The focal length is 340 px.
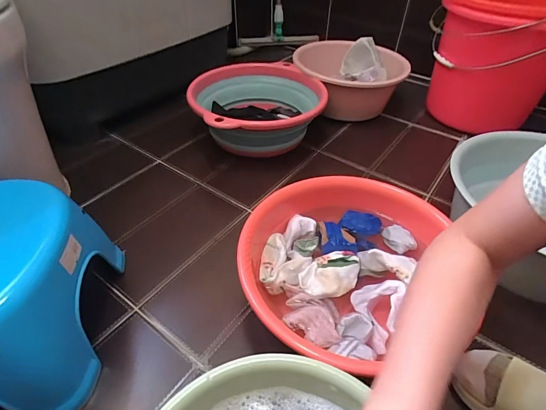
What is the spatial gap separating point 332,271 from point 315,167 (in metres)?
0.395

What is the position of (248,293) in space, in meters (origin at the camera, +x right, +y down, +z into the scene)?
(-0.033, 0.122, 0.472)

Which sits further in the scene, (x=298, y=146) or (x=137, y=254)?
(x=298, y=146)

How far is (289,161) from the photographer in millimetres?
922

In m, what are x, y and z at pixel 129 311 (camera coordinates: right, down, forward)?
(-0.243, 0.180, 0.579)

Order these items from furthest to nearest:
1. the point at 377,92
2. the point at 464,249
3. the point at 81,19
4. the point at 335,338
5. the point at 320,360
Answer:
the point at 81,19 → the point at 377,92 → the point at 335,338 → the point at 320,360 → the point at 464,249

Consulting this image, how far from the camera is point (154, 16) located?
1051 millimetres

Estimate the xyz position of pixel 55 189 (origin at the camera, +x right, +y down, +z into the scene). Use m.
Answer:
(-0.331, -0.023, 0.520)

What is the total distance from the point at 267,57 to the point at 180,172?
85.5cm

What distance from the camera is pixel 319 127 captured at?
1000mm

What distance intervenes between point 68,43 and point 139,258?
941 millimetres

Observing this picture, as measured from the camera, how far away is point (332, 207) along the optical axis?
0.671 m

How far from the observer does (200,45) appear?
1.072 m

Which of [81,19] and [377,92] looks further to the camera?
[81,19]

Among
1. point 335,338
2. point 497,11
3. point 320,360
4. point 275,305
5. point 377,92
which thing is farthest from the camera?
point 377,92

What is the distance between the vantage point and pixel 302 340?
423 millimetres

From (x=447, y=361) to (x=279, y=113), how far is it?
33.14 inches

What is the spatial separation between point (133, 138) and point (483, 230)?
99.9 cm

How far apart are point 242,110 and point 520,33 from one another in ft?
2.300

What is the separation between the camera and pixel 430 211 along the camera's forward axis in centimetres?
62.8

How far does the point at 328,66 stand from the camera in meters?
1.160

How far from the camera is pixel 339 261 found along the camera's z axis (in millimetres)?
570

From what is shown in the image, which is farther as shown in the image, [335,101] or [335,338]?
[335,101]
